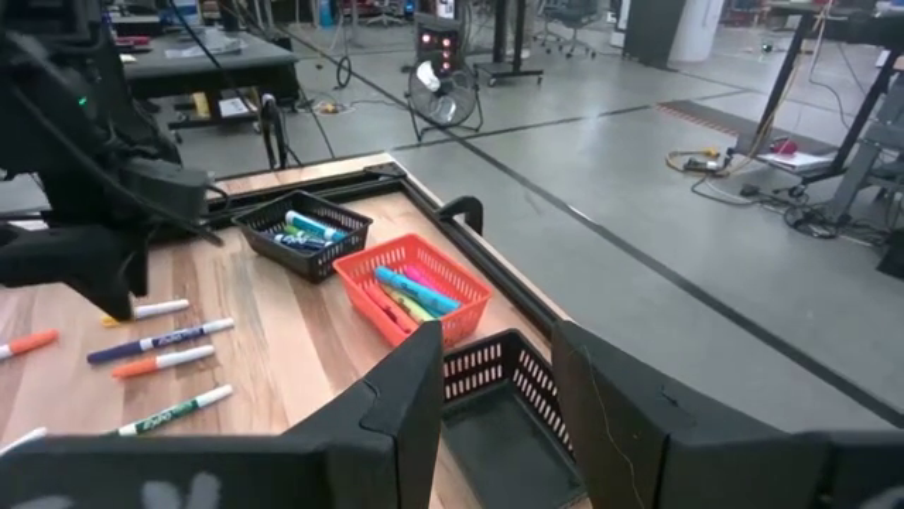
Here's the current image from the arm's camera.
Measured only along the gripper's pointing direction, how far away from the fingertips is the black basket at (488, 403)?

25 centimetres

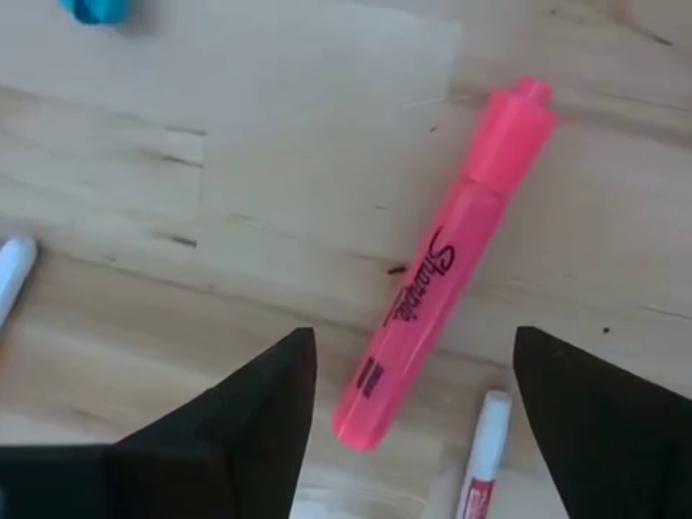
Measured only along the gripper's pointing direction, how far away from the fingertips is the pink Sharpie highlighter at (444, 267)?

3 centimetres

